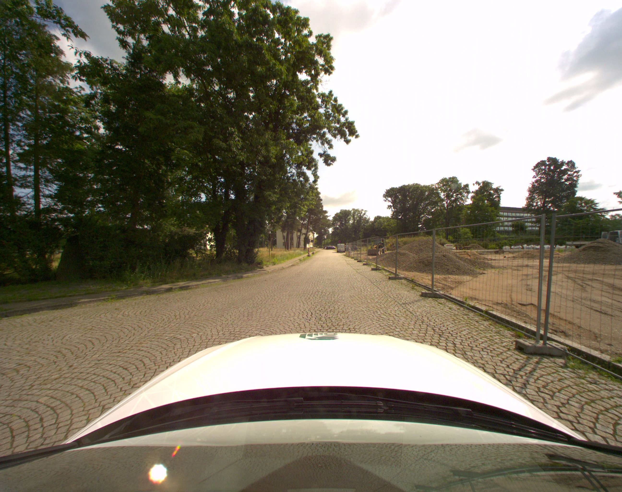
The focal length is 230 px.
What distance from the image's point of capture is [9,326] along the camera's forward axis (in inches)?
198

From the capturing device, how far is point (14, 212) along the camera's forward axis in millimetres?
10305

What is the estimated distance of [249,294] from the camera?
753 cm

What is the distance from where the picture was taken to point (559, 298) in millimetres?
7585

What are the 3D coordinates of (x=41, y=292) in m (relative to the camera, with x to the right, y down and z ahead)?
(-9.61, 1.67, 8.17)

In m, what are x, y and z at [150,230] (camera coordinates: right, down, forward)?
(-9.79, -0.81, 13.78)

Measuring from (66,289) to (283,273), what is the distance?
883 centimetres

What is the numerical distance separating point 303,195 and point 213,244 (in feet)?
27.6

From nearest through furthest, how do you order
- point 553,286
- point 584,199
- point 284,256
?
point 553,286 < point 284,256 < point 584,199

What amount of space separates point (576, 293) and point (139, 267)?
19250 mm

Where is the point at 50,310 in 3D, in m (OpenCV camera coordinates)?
(-7.53, 1.85, 6.61)

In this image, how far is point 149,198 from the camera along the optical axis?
1250cm

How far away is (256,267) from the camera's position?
652 inches

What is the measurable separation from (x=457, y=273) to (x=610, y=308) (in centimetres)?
752

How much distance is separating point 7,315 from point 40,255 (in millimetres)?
6678

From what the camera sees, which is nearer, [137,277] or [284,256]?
[137,277]

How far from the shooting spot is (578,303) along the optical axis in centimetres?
690

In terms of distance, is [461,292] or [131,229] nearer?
[461,292]

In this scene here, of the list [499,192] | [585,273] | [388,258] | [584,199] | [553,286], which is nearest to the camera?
[553,286]

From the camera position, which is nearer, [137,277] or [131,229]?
[137,277]

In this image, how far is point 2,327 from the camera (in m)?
5.01

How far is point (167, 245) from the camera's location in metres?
14.4

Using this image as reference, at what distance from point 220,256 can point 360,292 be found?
1334 centimetres
